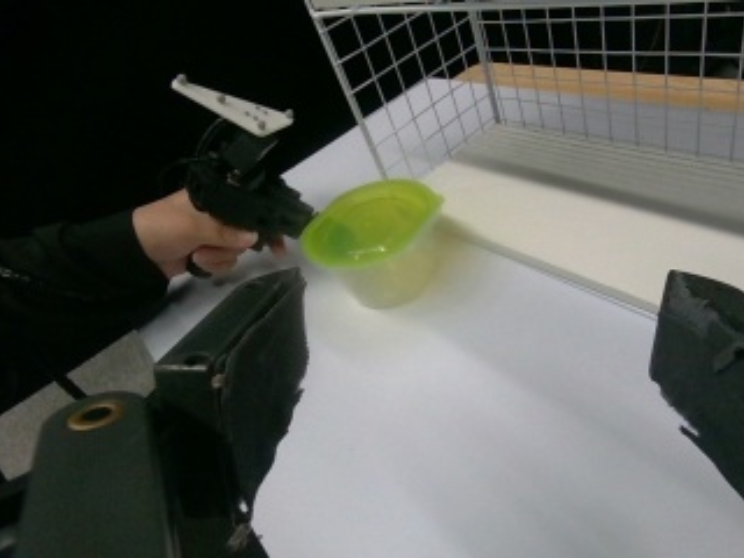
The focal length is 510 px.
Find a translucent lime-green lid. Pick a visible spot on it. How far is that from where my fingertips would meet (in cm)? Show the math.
Where the fingertips would meet: pixel (469, 308), depth: about 11.2 cm
Translucent lime-green lid: pixel (366, 226), depth: about 42.5 cm
Ahead = object depth - fingertip depth = 42.5 - 11.2 = 31.3 cm
Right of the fingertips: about -6.2 cm
Down from the fingertips: about -5.0 cm
Distance = sqrt(ahead^2 + right^2 + down^2) = sqrt(31.3^2 + (-6.2)^2 + (-5.0)^2) = 32.3 cm
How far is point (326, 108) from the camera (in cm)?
120.1
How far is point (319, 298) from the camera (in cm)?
43.0
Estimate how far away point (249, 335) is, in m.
0.07
